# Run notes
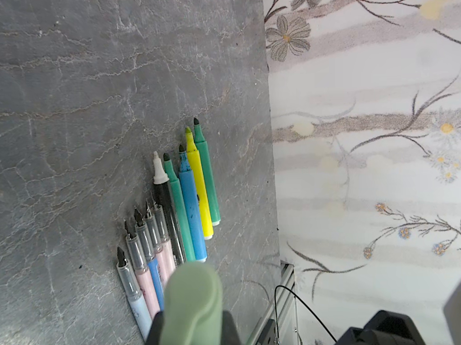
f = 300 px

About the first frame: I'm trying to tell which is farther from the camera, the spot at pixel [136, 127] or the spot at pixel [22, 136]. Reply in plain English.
The spot at pixel [136, 127] is further.
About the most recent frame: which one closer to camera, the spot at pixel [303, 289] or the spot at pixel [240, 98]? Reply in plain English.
The spot at pixel [240, 98], by the look of it.
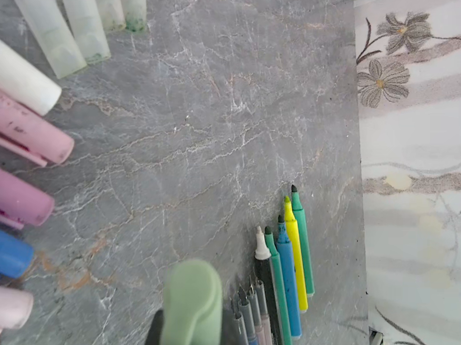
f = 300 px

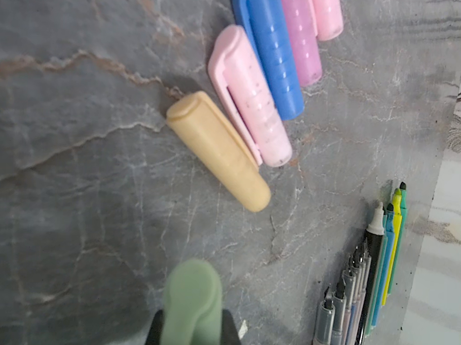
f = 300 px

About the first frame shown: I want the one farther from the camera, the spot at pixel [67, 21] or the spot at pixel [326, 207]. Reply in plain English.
I think the spot at pixel [326, 207].
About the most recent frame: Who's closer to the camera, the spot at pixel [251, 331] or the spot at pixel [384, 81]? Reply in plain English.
Pretty sure it's the spot at pixel [251, 331].
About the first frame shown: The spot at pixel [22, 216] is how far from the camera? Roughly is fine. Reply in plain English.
I'd estimate 160 millimetres.
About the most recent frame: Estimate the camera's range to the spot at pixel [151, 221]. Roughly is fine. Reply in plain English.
Around 96 millimetres.
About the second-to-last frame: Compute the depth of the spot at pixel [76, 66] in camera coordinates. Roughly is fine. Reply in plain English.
130 millimetres.
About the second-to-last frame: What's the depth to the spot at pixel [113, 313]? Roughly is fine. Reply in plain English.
About 163 millimetres from the camera.
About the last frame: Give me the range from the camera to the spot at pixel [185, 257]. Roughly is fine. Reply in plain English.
Approximately 113 millimetres.
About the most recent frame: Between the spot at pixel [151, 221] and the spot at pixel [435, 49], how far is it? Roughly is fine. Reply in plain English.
Somewhere around 428 millimetres.
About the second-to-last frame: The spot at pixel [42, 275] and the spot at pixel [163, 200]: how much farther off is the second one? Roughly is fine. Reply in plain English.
Depth difference is 62 millimetres.
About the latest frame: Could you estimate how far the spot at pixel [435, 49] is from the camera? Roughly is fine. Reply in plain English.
It's roughly 390 millimetres from the lens.
